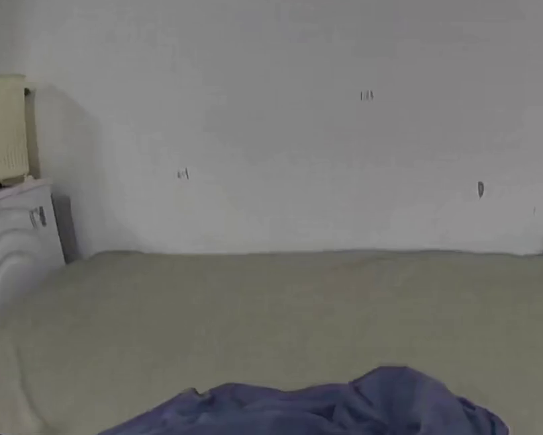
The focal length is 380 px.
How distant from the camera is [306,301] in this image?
76.0cm

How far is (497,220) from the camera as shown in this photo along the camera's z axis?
3.286 feet

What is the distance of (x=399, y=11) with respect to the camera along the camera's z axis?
3.316 feet

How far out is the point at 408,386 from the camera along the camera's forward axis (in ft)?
1.157

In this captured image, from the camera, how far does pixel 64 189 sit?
5.207 ft

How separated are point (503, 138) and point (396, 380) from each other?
0.898 meters

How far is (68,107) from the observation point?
4.942 ft

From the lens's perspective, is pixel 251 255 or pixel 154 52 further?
pixel 154 52

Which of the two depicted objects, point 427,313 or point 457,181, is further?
point 457,181

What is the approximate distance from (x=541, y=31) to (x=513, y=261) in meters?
0.706

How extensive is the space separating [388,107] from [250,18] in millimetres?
539

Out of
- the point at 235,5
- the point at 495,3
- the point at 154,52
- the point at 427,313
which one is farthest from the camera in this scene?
the point at 154,52

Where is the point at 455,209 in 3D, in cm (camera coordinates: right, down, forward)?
(53.8, -4.0, 104.5)

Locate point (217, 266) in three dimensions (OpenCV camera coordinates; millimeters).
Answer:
(-156, 135, 1100)

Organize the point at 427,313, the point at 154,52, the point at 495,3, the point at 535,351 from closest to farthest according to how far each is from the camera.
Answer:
the point at 535,351 < the point at 427,313 < the point at 495,3 < the point at 154,52

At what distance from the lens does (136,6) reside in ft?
4.319

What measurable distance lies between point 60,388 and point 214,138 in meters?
0.918

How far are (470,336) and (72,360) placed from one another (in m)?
0.710

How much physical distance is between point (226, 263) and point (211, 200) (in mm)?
292

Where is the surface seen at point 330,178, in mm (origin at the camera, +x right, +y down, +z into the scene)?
(177, -121, 1169)

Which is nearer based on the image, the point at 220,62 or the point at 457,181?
the point at 457,181

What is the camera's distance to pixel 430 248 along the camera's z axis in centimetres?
109.1

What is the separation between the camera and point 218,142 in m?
1.283
